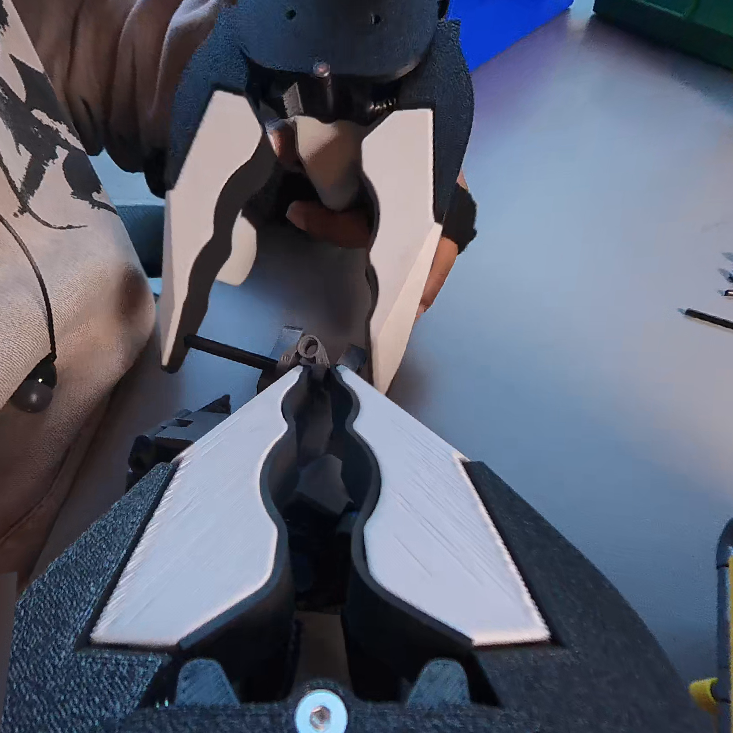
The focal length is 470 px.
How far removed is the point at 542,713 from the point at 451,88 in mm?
181

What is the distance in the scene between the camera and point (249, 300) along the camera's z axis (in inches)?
10.40

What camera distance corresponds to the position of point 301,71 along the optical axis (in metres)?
0.174

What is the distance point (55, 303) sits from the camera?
180 mm

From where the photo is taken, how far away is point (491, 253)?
292 mm

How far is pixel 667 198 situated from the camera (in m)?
0.329

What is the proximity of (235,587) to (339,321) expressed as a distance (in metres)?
0.197

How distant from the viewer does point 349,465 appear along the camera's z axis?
0.342ft

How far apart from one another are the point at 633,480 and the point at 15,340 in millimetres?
242

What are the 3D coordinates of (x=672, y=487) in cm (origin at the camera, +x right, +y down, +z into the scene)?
(12.0, 5.0, 19.2)

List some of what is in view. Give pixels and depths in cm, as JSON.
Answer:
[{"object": "black axle", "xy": [228, 351], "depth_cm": 16.7}, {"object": "grey table", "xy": [553, 222], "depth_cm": 31.3}]

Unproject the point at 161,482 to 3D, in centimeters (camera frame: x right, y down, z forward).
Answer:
(-4.0, 2.3, 8.5)

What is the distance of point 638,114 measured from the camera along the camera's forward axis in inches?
16.03

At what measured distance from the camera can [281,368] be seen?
0.149 meters
